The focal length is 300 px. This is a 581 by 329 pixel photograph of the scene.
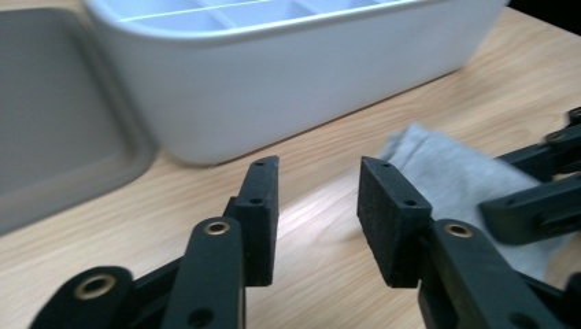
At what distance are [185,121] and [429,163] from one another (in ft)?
0.376

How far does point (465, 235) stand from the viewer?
0.067 m

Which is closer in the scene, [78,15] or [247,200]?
[247,200]

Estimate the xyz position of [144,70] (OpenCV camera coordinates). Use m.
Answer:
(-0.060, -0.038, 0.121)

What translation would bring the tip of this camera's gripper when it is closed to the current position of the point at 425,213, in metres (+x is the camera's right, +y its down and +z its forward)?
(0.023, 0.004, -0.041)

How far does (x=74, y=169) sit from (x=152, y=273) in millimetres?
125

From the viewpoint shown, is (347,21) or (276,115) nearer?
(347,21)

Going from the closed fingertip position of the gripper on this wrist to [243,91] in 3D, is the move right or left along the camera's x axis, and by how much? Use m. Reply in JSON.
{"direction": "left", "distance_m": 0.032}

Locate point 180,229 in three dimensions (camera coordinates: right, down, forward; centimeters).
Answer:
(-5.3, 3.1, 14.2)

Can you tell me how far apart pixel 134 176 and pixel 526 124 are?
0.285 meters

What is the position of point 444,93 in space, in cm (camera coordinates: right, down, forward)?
(13.1, -6.0, 25.2)

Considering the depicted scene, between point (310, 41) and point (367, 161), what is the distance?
71 mm

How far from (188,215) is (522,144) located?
9.26 inches

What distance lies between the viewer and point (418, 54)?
0.690 feet

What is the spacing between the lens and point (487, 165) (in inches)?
5.25

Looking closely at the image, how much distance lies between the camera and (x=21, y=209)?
0.138 m

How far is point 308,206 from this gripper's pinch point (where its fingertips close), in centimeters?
4.8

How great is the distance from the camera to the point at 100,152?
0.164 metres

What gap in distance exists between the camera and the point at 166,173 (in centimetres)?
16.2

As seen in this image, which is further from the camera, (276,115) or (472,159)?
(276,115)

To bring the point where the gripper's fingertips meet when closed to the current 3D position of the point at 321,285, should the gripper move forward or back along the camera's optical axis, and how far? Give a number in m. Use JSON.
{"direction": "forward", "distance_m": 0.018}

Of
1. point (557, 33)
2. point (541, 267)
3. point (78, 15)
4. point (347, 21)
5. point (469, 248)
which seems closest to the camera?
point (469, 248)

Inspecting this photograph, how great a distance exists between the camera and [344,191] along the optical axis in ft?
0.553

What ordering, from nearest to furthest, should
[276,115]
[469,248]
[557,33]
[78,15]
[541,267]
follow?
[469,248]
[541,267]
[276,115]
[78,15]
[557,33]

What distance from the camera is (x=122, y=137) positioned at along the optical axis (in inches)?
6.84

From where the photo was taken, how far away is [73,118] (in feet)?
0.584
